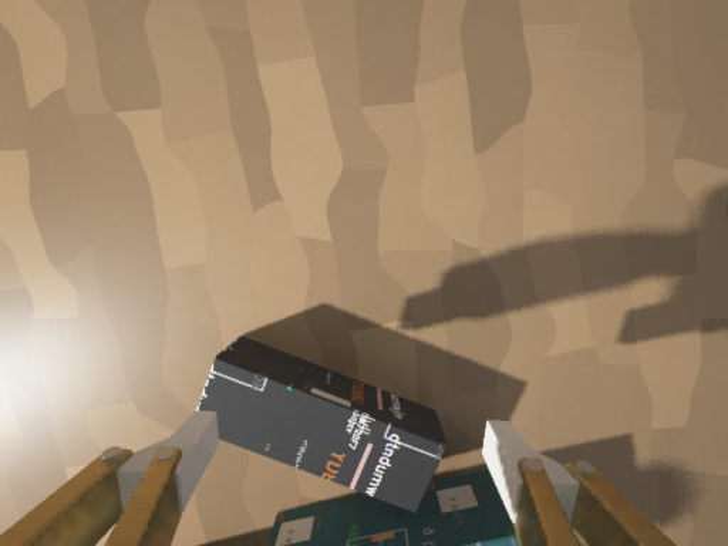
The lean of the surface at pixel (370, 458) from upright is 90°.
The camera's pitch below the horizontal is 83°.
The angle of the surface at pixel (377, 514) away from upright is 0°.
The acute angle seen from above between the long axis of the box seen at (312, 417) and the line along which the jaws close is 19°.
